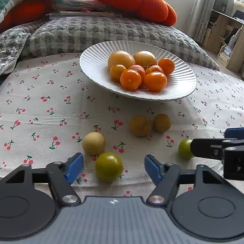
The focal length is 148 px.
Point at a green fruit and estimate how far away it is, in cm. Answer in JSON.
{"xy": [109, 166], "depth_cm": 13.9}
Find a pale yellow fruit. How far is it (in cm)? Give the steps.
Position in the image: (94, 143)
Edges: (93, 131), (93, 155)
Apparent size = 155 - 131 = 24 px
True size ~ 2.7 cm
Depth = focal length * true size / apparent size = 148 * 2.7 / 24 = 16.7 cm
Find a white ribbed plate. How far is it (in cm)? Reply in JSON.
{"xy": [98, 70], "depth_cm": 23.8}
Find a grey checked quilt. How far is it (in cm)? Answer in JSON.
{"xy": [78, 33], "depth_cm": 30.6}
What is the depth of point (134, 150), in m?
0.179
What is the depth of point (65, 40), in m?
0.307
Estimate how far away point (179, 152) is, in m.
0.172
